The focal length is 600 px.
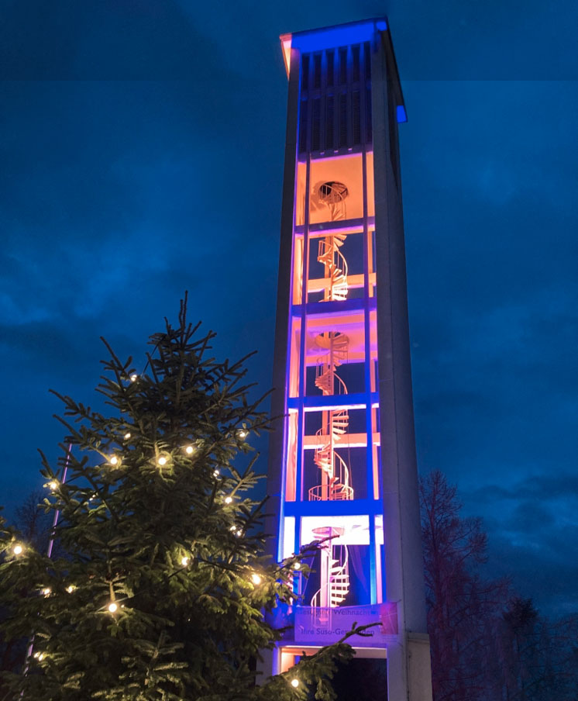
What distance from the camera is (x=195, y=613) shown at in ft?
20.9

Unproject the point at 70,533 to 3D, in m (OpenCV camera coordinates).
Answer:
(-2.25, 1.88, 6.18)

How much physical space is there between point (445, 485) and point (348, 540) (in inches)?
257

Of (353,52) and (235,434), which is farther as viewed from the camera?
(353,52)

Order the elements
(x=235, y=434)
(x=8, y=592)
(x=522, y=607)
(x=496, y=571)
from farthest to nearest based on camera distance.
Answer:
(x=496, y=571)
(x=522, y=607)
(x=235, y=434)
(x=8, y=592)

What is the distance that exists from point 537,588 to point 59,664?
4371cm

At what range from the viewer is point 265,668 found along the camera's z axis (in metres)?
12.7

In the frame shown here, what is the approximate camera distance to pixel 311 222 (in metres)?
18.6

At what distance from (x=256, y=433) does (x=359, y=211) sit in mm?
14817

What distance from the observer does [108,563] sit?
18.8 feet

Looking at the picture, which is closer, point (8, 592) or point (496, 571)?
point (8, 592)

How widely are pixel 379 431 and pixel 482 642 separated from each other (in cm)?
1362

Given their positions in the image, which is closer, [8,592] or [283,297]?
[8,592]

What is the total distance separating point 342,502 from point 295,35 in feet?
51.3

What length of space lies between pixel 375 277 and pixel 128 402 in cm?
1173

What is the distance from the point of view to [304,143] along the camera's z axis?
62.2 feet

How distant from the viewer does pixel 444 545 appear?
66.7ft

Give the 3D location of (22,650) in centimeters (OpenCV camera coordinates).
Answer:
(-895, 1007, 2020)

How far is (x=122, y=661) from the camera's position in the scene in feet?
18.1

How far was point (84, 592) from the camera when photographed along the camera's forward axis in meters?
5.83

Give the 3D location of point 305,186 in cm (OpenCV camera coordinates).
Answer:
(51, -504, 1845)

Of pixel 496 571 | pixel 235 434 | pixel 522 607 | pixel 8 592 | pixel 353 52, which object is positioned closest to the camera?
pixel 8 592

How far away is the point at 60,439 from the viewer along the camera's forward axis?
70750mm
